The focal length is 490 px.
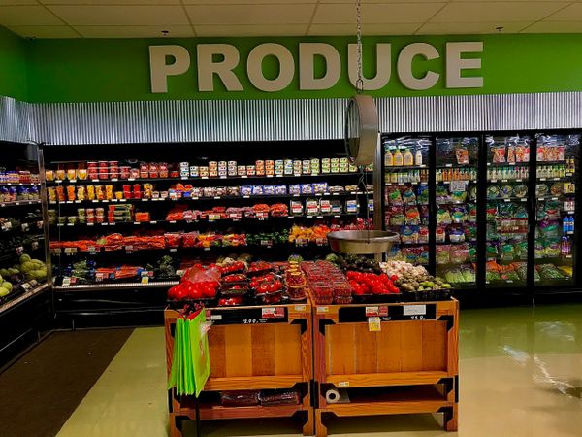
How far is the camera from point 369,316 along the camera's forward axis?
354 cm

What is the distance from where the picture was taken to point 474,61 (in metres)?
6.70

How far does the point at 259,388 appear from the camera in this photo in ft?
11.7

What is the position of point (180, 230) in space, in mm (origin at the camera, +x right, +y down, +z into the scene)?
(-1494, 165, 6621)

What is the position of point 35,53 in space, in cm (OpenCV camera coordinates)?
(-330, -213, 630)

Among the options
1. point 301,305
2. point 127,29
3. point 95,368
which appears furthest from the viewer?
point 127,29

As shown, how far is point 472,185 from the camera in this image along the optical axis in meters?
6.77

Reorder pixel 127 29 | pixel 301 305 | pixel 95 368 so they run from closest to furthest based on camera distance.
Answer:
pixel 301 305
pixel 95 368
pixel 127 29

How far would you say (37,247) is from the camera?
5.89 metres

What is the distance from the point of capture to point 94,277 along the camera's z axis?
6.23 meters

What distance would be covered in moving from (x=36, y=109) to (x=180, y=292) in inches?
149

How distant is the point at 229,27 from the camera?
236 inches

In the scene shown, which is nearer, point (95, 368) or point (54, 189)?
point (95, 368)

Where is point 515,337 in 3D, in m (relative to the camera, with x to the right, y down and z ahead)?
(2.54, 1.35, 5.53)

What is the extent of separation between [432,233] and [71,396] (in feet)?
15.3

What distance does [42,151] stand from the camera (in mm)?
6012

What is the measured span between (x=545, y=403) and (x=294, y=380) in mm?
2087

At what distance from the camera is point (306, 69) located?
21.3 ft

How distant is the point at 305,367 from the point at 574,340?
11.7ft

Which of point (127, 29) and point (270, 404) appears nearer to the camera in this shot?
point (270, 404)

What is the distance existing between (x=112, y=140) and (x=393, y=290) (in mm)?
4135

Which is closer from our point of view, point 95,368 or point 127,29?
point 95,368

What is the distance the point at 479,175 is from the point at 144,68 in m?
4.68
